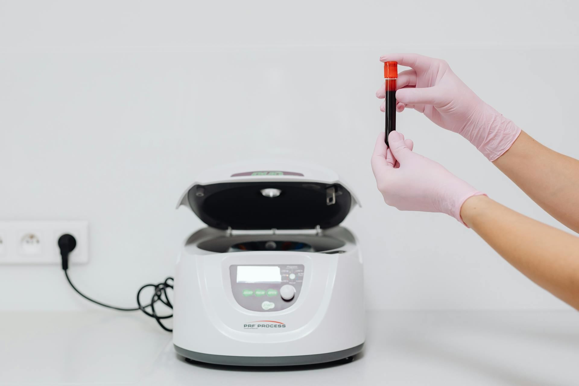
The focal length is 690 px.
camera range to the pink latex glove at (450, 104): 100.1 centimeters.
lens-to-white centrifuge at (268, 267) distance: 97.9 centimeters.
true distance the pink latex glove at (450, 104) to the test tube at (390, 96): 12.0 centimeters.
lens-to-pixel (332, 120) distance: 122.9 centimeters.
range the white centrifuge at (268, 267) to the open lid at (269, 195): 12.0 centimeters.
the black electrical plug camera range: 120.9 centimeters.
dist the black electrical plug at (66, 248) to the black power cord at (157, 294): 19.3 centimeters.
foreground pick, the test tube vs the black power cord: The test tube.
